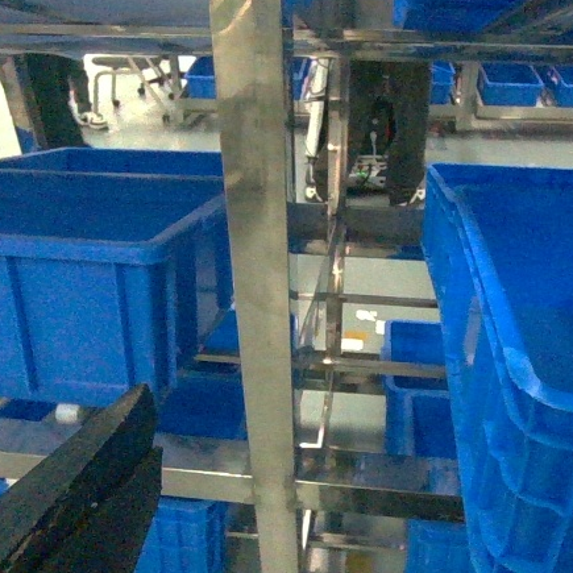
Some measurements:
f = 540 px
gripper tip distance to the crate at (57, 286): 443mm.
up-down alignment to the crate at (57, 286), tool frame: Down 180mm.
